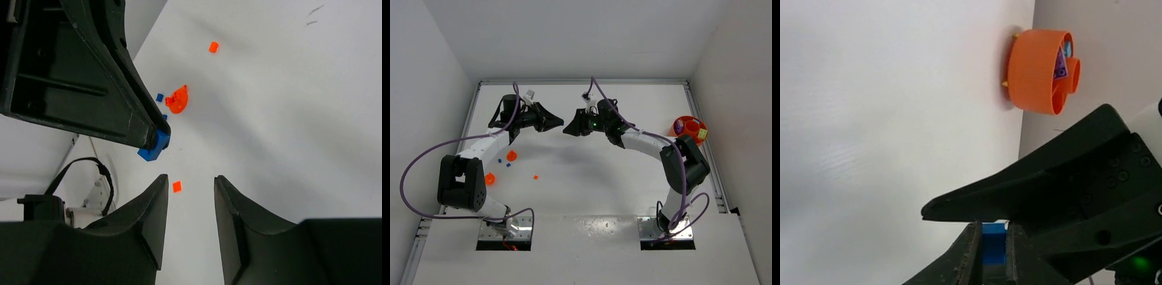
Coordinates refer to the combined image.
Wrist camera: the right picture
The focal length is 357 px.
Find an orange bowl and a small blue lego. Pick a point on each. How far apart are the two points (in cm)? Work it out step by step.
Orange bowl: pixel (1035, 70), depth ≈ 58.9 cm
Small blue lego: pixel (994, 242), depth ≈ 14.1 cm
Offset in the image plane ≈ 22.0 cm
Depth offset = 58.9 − 14.1 = 44.8 cm
Total distance = √(offset in the image plane² + depth offset²) = √(22.0² + 44.8²) = 49.9 cm
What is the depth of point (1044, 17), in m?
0.770
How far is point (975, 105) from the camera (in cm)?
55.4
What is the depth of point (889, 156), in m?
0.385
